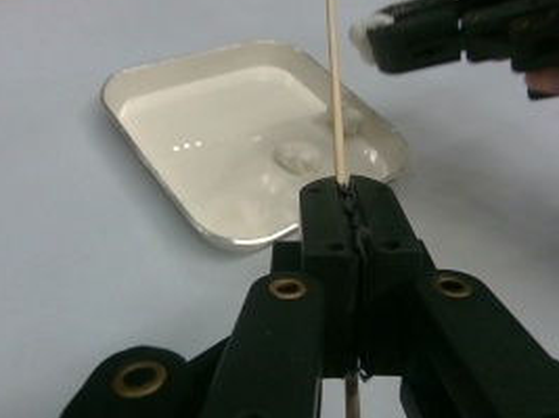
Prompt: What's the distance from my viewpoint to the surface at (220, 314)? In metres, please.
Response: roughly 0.21 metres

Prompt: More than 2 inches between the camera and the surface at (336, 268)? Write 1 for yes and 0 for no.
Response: 1

